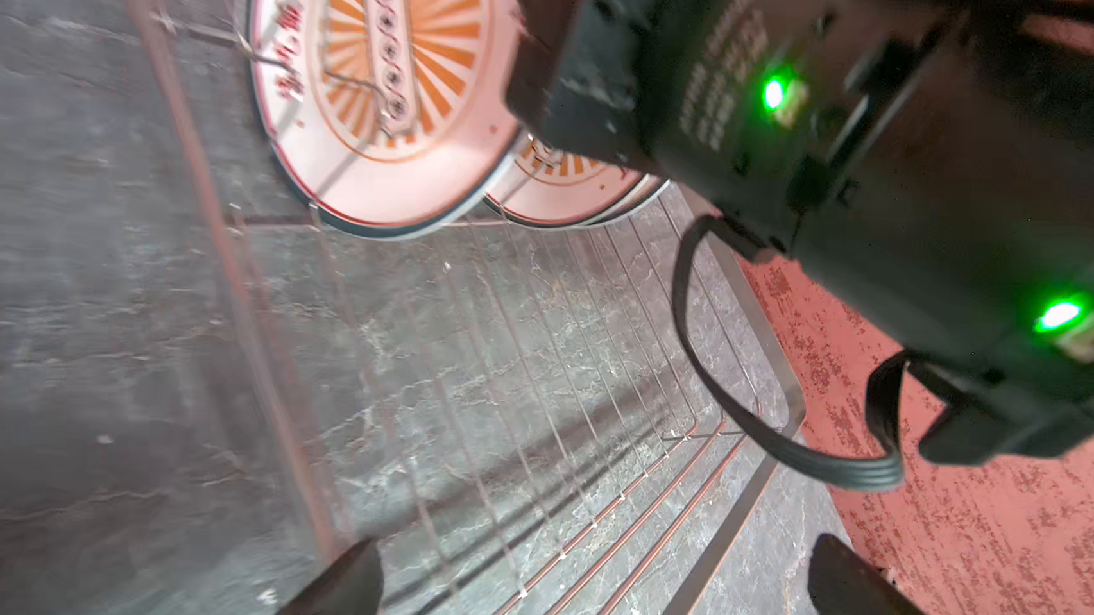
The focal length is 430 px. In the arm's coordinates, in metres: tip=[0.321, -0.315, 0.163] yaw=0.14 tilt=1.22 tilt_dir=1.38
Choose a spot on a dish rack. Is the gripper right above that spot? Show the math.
Dish rack: at (500, 428)
Where the gripper would land: (356, 609)
Gap right in the image ≈ 0.057 m
Gap up in the image ≈ 0.092 m
Image right, in the arm's axes = (cos(yaw), sin(yaw)) = (cos(0.14), sin(0.14)) = (0.990, 0.140)
Image up, in the arm's axes = (-sin(yaw), cos(yaw)) = (-0.140, 0.990)
Move = gap right · image right + gap up · image up = 0.057 · (0.990, 0.140) + 0.092 · (-0.140, 0.990) = (0.044, 0.099) m
New position = tip + move = (0.321, -0.315) + (0.044, 0.099) = (0.365, -0.216) m
Length of the move = √(0.044² + 0.099²) = 0.108 m
Lined up (within 0.02 m)? 0.108 ≥ 0.02, so no
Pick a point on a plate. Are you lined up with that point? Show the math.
Plate: at (384, 30)
Where the gripper would land: (356, 609)
Gap right in the image ≈ -0.082 m, after correcting for the viewing angle (in raw pixels, the point is right of the landing spot)
Gap up in the image ≈ 0.194 m
Image right, in the arm's axes = (cos(yaw), sin(yaw)) = (cos(0.14), sin(0.14)) = (0.990, 0.140)
Image up, in the arm's axes = (-sin(yaw), cos(yaw)) = (-0.140, 0.990)
Move = gap right · image right + gap up · image up = -0.082 · (0.990, 0.140) + 0.194 · (-0.140, 0.990) = (-0.108, 0.181) m
New position = tip + move = (0.321, -0.315) + (-0.108, 0.181) = (0.213, -0.134) m
Length of the move = √((-0.108)² + 0.181²) = 0.211 m
Lined up (within 0.02 m)? 0.211 ≥ 0.02, so no
